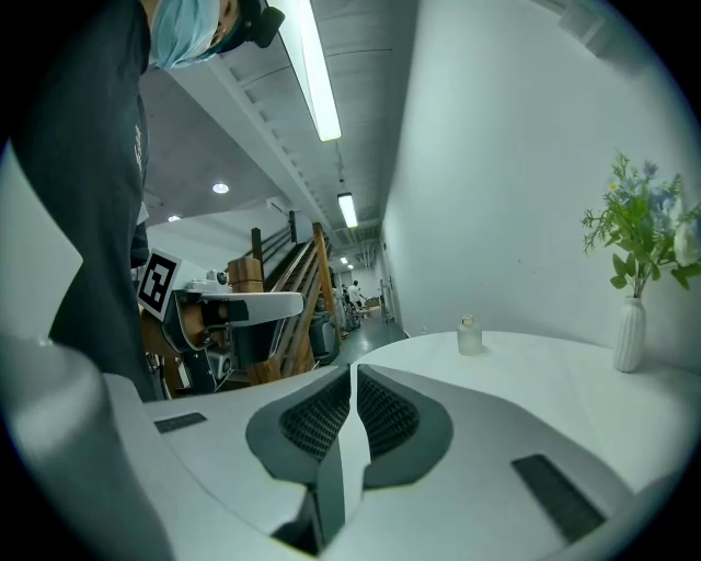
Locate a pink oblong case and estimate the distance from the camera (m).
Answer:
This photo doesn't show any pink oblong case.
Point to a bottle, then give the depth in m.
Answer:
(471,338), 0.39m
